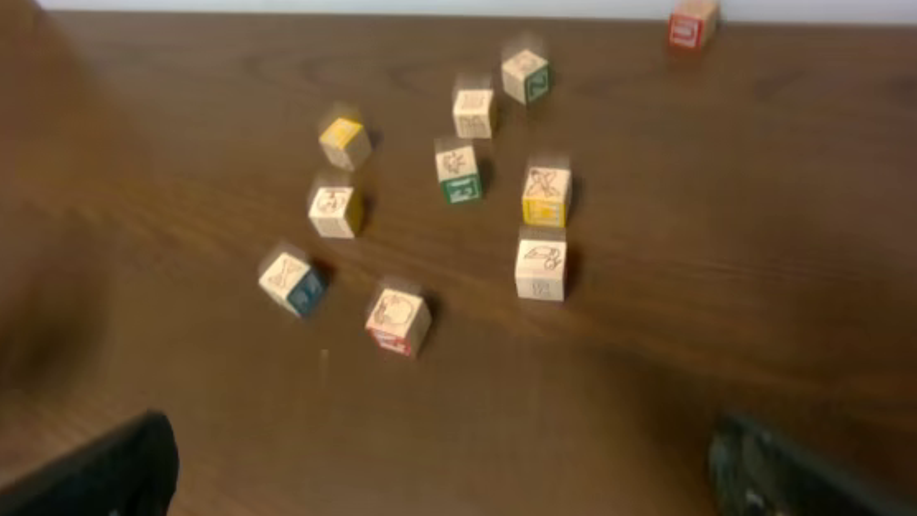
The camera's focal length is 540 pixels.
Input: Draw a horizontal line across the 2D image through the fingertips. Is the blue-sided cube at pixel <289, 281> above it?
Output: yes
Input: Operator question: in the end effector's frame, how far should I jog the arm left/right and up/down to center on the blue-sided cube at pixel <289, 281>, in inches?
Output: left 4.0 inches, then down 3.9 inches
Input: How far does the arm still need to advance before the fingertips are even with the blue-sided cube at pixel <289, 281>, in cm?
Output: approximately 26.5 centimeters
